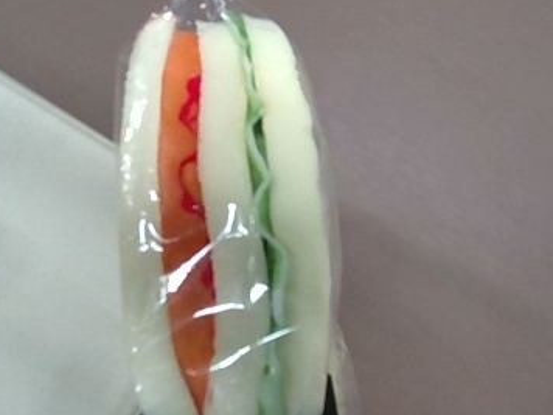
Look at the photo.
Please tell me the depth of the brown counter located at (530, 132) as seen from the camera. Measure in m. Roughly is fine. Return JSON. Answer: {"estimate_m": 0.41}
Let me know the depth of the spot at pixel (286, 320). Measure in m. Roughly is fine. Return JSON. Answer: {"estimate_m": 0.13}
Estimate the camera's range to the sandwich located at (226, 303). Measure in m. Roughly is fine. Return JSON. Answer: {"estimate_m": 0.13}
